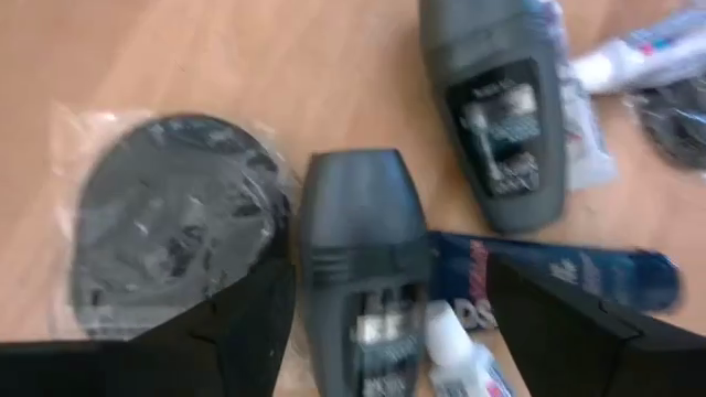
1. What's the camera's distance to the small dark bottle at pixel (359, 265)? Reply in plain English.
Its depth is about 0.105 m.
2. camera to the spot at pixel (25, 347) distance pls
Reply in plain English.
I'd say 0.036 m.
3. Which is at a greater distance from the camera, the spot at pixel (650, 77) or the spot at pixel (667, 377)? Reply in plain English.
Probably the spot at pixel (650, 77).
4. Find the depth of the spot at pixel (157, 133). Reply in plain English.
It's roughly 0.126 m from the lens.
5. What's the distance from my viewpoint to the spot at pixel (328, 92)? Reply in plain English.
Depth: 0.140 m.
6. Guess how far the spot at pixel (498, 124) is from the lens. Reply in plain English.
It's about 0.124 m away.
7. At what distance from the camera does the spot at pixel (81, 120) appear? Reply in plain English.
I'd estimate 0.121 m.
